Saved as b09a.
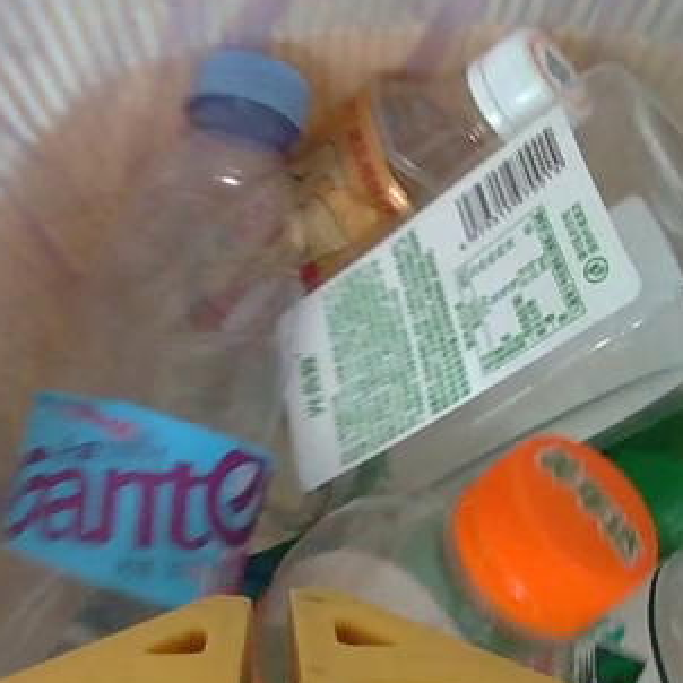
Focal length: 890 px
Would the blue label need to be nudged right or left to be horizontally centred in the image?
right
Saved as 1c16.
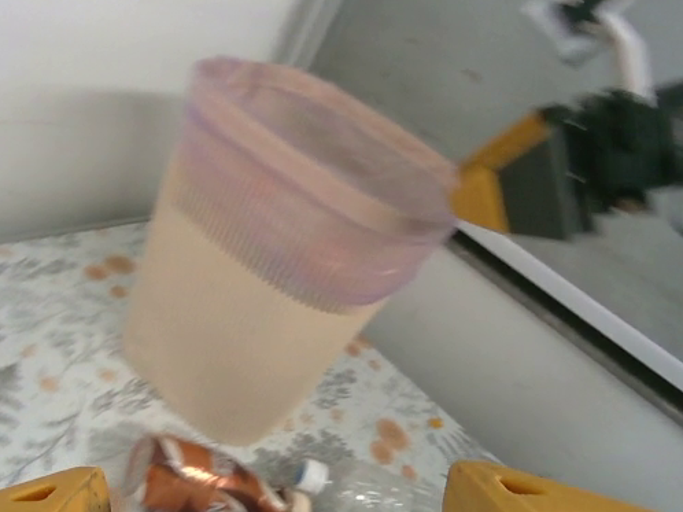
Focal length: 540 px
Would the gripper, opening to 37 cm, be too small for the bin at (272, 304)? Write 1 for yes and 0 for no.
0
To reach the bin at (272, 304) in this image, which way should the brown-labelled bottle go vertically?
up
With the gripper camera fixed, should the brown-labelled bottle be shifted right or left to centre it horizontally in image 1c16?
right
